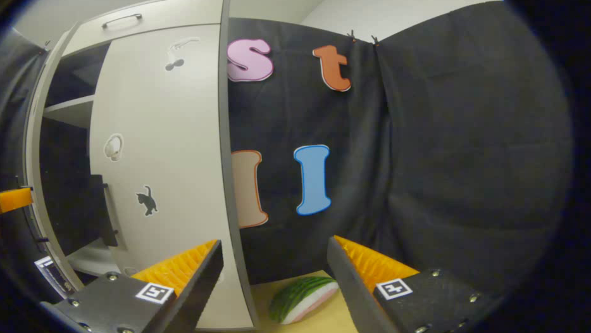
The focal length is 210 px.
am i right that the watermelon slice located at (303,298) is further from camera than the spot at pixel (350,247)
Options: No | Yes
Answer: Yes
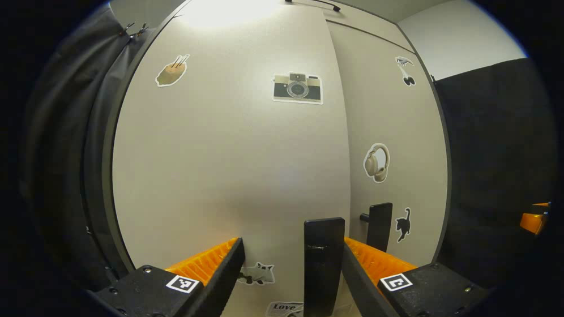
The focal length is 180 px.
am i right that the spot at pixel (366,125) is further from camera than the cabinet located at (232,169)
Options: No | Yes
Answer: Yes
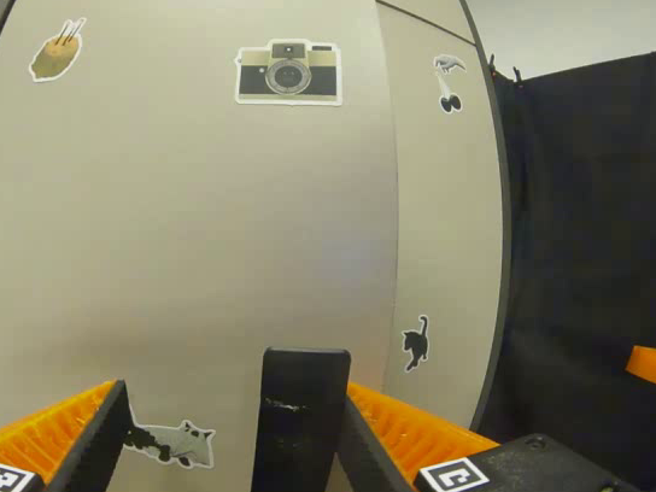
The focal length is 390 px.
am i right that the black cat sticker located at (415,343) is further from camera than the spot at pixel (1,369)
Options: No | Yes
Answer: Yes
